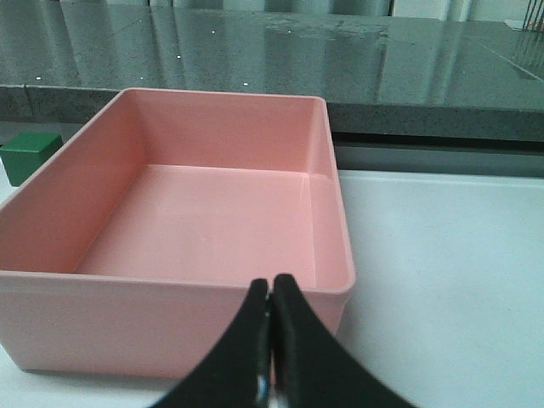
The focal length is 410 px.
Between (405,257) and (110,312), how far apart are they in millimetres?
273

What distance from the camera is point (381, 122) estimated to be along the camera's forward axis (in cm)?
50.6

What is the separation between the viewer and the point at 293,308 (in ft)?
0.306

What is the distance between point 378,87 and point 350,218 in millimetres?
195

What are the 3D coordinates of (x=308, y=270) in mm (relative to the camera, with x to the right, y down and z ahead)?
(30, 69, 378)

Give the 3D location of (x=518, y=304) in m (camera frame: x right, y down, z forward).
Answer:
(0.206, 0.093, 0.356)

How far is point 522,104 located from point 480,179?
100 mm

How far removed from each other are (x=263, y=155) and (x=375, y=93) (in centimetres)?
16.0

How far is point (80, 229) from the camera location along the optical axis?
1.255 ft

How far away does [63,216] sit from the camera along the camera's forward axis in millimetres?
354

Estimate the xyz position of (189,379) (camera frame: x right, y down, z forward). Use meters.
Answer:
(-0.014, 0.030, 0.069)

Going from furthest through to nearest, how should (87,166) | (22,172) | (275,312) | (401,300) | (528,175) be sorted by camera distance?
1. (528,175)
2. (22,172)
3. (87,166)
4. (401,300)
5. (275,312)

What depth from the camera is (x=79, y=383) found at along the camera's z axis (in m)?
0.283

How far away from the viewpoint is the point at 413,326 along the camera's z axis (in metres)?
0.333

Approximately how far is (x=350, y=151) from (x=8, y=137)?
17.74 inches

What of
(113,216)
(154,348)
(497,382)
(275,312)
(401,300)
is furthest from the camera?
(113,216)

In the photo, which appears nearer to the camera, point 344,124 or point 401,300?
point 401,300

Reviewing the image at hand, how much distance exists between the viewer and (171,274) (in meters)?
0.368

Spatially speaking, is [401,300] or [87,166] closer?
[401,300]

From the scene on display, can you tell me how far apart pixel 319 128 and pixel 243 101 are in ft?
0.311

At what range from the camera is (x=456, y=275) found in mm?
385

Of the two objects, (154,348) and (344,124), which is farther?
(344,124)

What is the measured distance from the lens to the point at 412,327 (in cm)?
33.2
